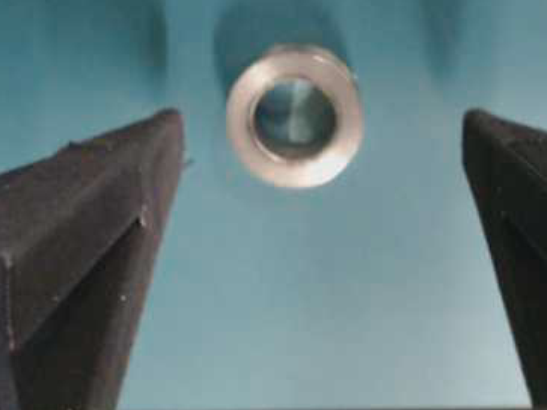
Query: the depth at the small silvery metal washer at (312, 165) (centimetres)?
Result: 16.1 centimetres.
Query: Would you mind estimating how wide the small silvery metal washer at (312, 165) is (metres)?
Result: 0.022 metres.
